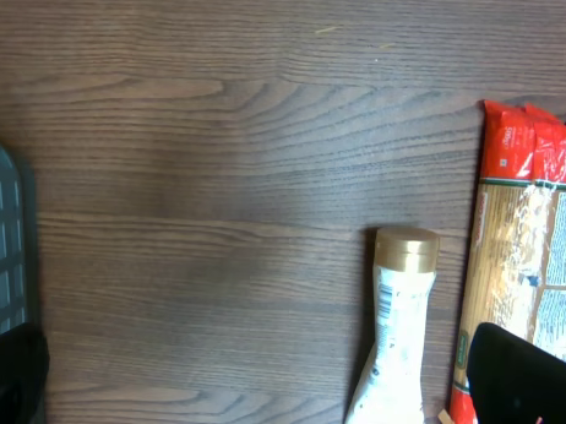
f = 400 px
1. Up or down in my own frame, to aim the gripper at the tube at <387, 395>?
down
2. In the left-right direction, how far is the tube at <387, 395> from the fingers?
right 11.1 centimetres
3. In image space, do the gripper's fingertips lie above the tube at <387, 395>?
yes
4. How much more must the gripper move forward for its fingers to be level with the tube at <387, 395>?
15.0 centimetres
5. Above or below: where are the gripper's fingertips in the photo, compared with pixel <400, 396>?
above
